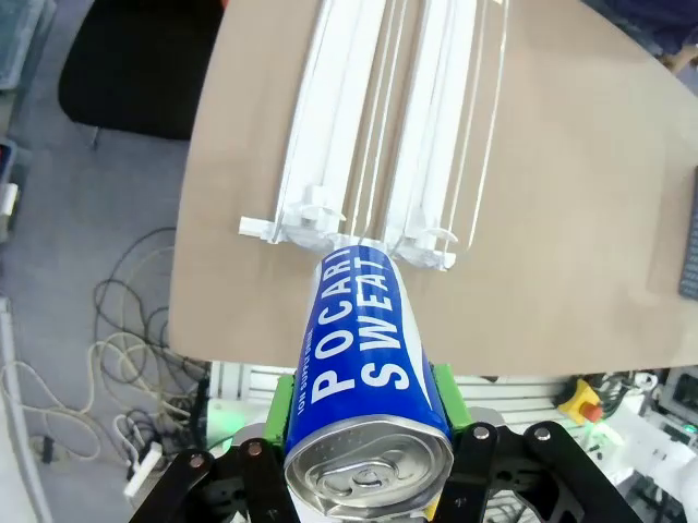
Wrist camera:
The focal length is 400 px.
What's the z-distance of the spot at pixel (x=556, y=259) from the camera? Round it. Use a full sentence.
The distance from the camera to the spot at pixel (x=556, y=259) comes out to 50 centimeters.
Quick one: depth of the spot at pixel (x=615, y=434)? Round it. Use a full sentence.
Measured from the camera, the spot at pixel (x=615, y=434) is 73 centimeters away.
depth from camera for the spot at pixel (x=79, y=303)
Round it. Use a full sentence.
From the lens, the spot at pixel (x=79, y=303) is about 115 centimeters away.
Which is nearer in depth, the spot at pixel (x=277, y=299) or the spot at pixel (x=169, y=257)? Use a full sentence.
Between the spot at pixel (x=277, y=299) and the spot at pixel (x=169, y=257), the lens is nearest to the spot at pixel (x=277, y=299).
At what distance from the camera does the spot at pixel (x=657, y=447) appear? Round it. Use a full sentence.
The spot at pixel (x=657, y=447) sits 62 centimeters from the camera.
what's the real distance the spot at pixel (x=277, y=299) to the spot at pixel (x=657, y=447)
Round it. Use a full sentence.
The spot at pixel (x=277, y=299) and the spot at pixel (x=657, y=447) are 86 centimeters apart.
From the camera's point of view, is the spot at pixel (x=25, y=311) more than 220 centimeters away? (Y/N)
N.
